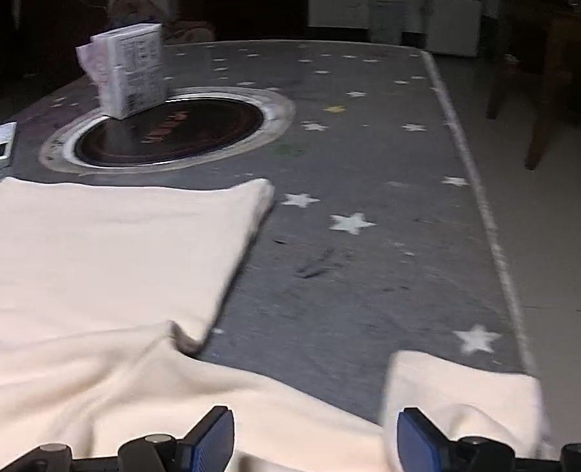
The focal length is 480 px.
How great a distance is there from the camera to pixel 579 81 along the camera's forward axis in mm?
2751

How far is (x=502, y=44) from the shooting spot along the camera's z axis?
7.995 ft

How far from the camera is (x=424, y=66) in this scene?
2.737ft

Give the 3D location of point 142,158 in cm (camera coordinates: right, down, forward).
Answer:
(-15.6, -8.5, 49.1)

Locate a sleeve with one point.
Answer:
[463,396]

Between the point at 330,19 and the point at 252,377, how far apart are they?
4.940m

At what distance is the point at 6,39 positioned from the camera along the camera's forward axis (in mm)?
3689

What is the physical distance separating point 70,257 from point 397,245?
23.4cm

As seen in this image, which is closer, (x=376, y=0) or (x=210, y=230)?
(x=210, y=230)

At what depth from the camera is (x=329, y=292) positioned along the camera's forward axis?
288 millimetres

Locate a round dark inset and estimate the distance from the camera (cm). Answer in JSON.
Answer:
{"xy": [166, 130], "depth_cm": 56.5}

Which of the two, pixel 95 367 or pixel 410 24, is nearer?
pixel 95 367

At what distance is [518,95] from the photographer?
3.164 meters

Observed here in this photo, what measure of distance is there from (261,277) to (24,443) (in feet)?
0.571

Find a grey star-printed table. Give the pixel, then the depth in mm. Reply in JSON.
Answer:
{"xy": [379, 165], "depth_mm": 446}

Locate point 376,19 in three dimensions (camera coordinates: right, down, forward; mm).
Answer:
(822, -2190, 4399)

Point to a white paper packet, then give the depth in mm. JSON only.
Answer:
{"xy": [131, 71], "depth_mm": 595}

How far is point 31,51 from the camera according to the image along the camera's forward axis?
343.1 cm

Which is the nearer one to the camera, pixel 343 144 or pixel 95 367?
pixel 95 367

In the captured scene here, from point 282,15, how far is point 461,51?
1.817 m

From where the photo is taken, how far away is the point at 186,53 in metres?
0.974
